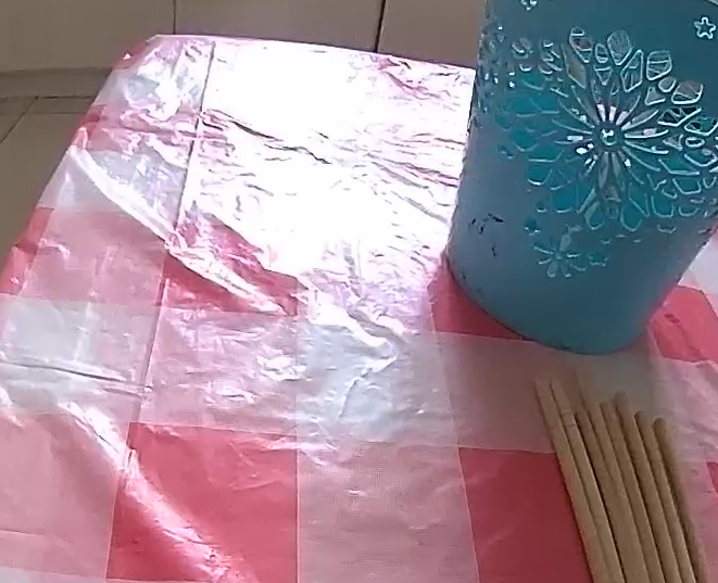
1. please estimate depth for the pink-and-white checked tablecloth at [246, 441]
Maybe 9.3 inches.
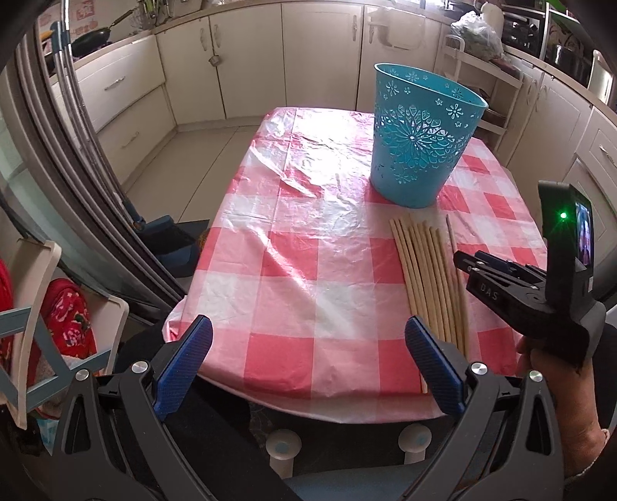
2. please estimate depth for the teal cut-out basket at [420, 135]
Maybe 8.7 inches.
